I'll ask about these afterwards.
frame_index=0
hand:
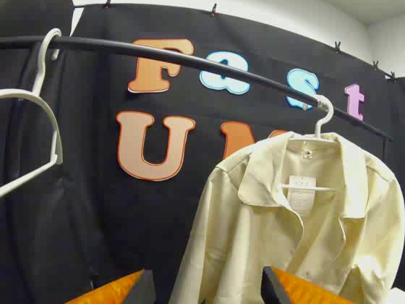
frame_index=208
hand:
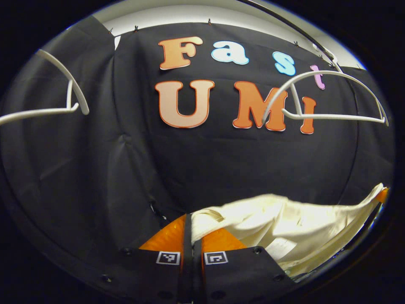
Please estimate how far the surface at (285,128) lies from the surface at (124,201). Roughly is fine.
1138 millimeters
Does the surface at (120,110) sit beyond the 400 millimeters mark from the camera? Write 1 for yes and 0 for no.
1
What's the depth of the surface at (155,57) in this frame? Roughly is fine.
601 millimeters
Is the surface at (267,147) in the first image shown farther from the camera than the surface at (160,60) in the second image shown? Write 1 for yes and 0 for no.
0
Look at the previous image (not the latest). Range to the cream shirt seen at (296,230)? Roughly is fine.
361 millimeters
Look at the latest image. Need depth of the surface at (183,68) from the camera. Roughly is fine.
634 millimeters
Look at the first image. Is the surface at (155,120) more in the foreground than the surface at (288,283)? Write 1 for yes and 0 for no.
0
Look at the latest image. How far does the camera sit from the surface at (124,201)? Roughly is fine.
669 millimeters
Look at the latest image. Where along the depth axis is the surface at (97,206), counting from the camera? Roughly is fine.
474 millimeters
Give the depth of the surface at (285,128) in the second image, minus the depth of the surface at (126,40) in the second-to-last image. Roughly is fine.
-207 millimeters
